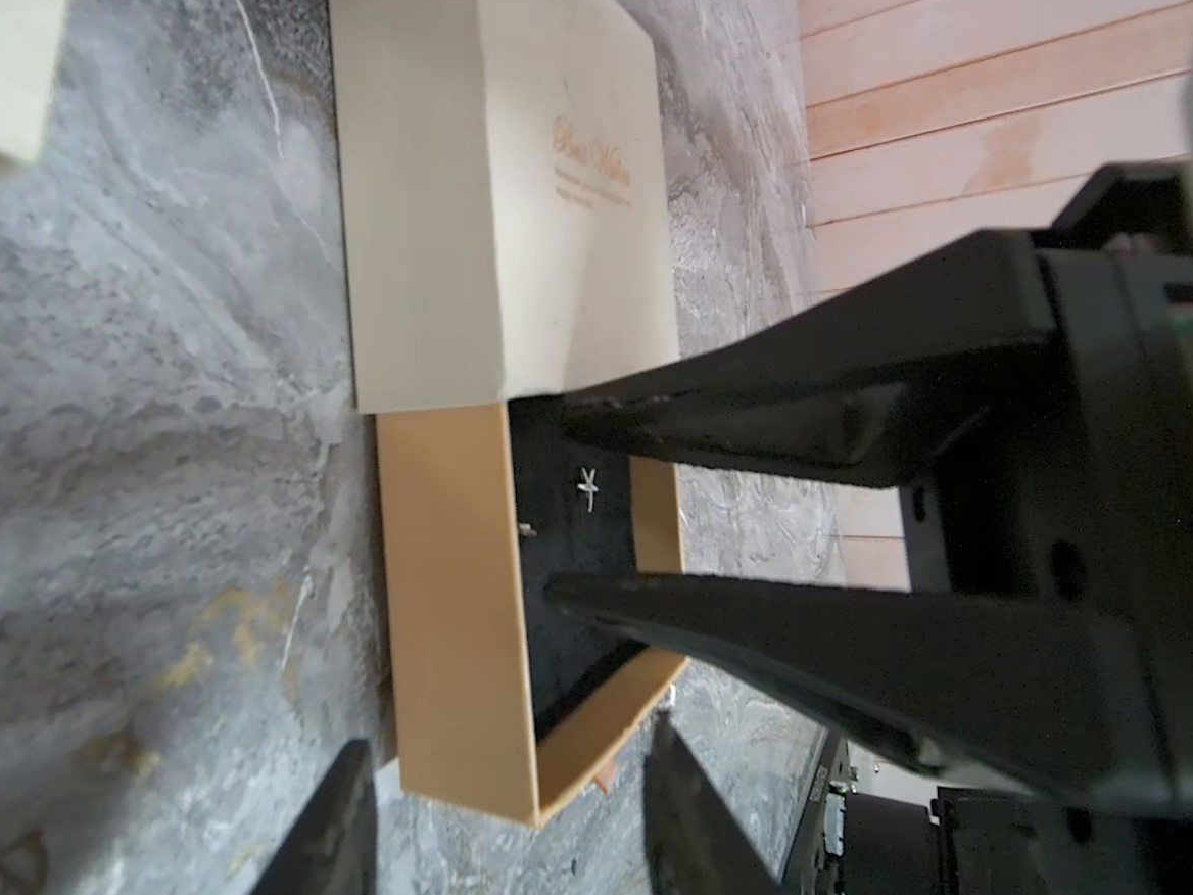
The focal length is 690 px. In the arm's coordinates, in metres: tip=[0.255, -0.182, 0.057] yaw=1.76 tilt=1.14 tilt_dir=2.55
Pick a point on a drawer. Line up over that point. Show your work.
Drawer: pixel (462, 591)
Spot straight below the gripper: (303, 716)
Offset right in the picture ≈ 0.017 m
Offset up in the picture ≈ 0.018 m
Picture right, in the arm's axes = (cos(yaw), sin(yaw)) = (cos(1.76), sin(1.76)) = (-0.188, 0.982)
Picture up, in the arm's axes = (-sin(yaw), cos(yaw)) = (-0.982, -0.188)
Move = offset right × picture right + offset up × picture up = 0.017 × (-0.188, 0.982) + 0.018 × (-0.982, -0.188) = (-0.021, 0.013) m
Target = tip + move = (0.255, -0.182) + (-0.021, 0.013) = (0.234, -0.169) m
Distance to move = √((-0.021)² + 0.013²) = 0.025 m
Lined up before moving (within 0.02 m)? 0.025 ≥ 0.02, so no
